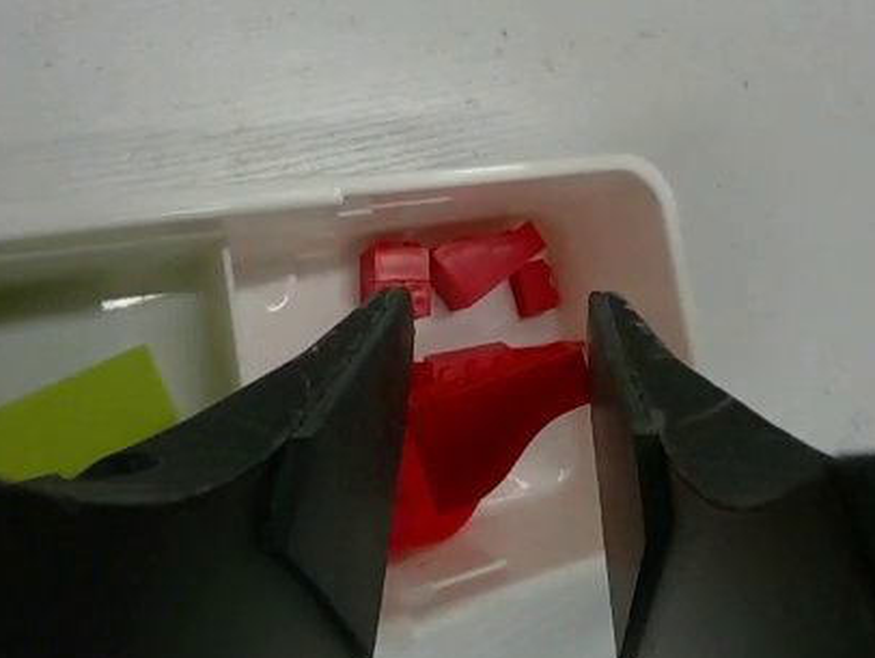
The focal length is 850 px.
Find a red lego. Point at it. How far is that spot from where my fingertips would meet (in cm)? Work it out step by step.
Where the fingertips would meet: at (512, 309), depth ≈ 14.9 cm
Red lego: at (470, 268), depth ≈ 24.2 cm
Ahead = object depth − fingertip depth = 24.2 − 14.9 = 9.3 cm
Right of the fingertips ≈ -1.6 cm
Down from the fingertips ≈ -0.1 cm
Distance = √(ahead² + right² + down²) = √(9.3² + (-1.6)² + (-0.1)²) = 9.4 cm
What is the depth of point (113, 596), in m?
0.050
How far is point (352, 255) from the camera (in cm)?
23.6
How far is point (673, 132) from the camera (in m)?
0.305
